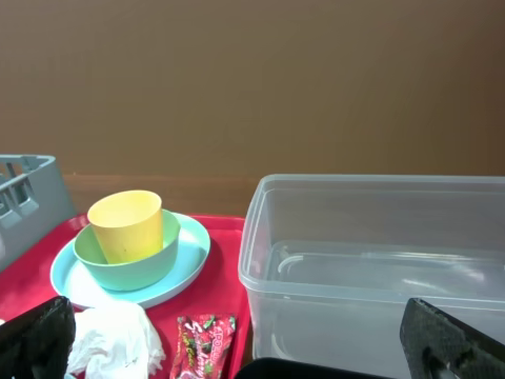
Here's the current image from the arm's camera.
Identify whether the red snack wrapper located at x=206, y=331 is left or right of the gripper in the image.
Left.
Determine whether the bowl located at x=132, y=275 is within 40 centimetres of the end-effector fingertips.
Yes.
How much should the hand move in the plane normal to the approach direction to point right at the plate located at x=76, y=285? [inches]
Left by 7.1 inches; down by 7.3 inches.
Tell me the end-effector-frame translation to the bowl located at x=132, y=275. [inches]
Left by 4.2 inches; down by 5.9 inches; forward by 7.9 inches.
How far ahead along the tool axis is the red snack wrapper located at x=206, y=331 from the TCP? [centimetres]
Roughly 15.4 centimetres.
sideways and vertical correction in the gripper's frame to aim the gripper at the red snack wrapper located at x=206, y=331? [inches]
Left by 1.1 inches; down by 6.8 inches.
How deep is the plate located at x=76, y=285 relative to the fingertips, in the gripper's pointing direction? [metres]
Roughly 0.226 metres.
